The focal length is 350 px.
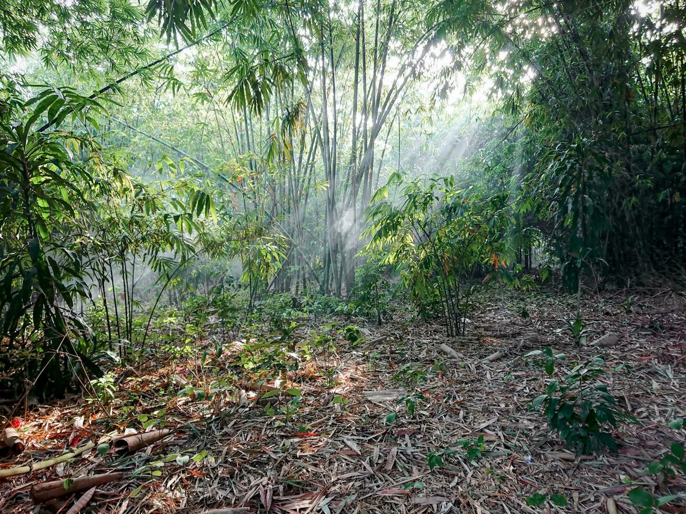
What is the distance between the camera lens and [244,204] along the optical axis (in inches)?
121

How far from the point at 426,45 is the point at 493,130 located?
279cm

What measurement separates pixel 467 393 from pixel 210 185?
87.3 inches

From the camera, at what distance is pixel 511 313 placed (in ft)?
8.80

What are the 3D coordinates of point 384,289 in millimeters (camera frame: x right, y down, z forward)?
(404, 314, 3393)

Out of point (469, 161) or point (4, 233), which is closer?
point (4, 233)

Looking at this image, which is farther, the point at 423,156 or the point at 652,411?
the point at 423,156

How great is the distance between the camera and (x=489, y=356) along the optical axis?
1785 millimetres

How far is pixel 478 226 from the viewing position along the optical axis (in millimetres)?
2004

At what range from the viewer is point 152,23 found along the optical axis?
3.64 meters

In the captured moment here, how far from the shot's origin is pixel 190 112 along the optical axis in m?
4.98

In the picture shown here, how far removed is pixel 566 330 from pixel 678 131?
129cm

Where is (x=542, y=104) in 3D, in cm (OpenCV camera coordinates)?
(165, -126, 288)

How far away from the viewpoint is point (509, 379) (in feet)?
4.96

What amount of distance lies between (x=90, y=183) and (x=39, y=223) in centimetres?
31

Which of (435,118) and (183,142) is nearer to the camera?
(183,142)

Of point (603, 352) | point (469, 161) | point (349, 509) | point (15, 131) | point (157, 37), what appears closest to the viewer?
point (349, 509)

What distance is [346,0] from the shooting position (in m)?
2.98

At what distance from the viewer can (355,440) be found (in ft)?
3.85

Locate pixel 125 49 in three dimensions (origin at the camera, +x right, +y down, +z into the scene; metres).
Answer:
(-1.69, -1.61, 2.71)

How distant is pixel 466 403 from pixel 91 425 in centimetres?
142

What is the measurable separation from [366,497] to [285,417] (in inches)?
18.4

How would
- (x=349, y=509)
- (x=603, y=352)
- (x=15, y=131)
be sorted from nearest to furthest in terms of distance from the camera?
(x=349, y=509) < (x=15, y=131) < (x=603, y=352)
